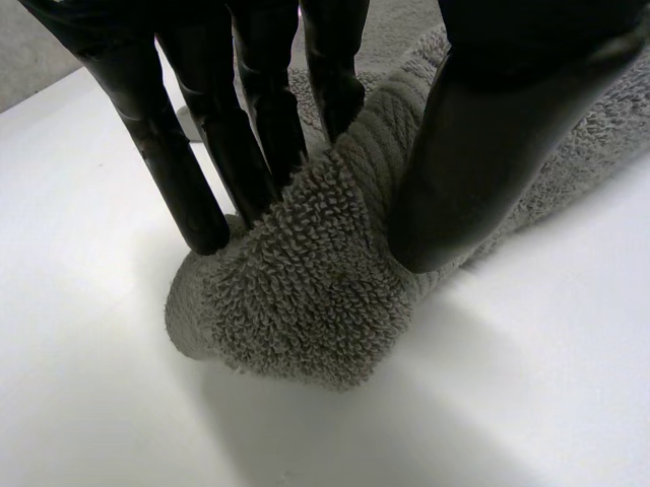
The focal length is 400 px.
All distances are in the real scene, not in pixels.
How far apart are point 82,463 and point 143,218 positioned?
16.8 cm

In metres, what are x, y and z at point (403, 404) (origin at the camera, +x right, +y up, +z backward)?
(0.035, -0.071, -0.179)

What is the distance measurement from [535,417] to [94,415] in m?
0.218

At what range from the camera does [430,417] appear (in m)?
0.175

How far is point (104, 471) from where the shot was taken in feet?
0.636

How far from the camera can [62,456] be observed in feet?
0.658

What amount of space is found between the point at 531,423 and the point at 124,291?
24.3 centimetres

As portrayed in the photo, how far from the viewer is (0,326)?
259 millimetres

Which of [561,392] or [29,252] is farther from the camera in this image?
[29,252]

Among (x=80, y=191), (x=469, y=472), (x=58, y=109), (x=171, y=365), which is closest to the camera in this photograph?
(x=469, y=472)

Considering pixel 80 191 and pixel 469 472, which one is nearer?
pixel 469 472

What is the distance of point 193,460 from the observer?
0.189 metres

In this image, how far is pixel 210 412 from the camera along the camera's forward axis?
199 mm

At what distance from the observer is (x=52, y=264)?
0.940ft

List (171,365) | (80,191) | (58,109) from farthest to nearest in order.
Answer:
1. (58,109)
2. (80,191)
3. (171,365)

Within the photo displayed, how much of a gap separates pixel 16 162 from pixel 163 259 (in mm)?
255

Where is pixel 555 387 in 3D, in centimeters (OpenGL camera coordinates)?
(10.0, -6.1, -17.3)

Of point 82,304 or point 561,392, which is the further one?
point 82,304

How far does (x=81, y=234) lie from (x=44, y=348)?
0.305ft

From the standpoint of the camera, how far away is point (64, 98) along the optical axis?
50.2 centimetres

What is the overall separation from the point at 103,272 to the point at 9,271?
76 mm

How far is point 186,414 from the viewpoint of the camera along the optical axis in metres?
0.204

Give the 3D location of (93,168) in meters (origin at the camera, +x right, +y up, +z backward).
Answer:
(-0.211, 0.071, -0.359)
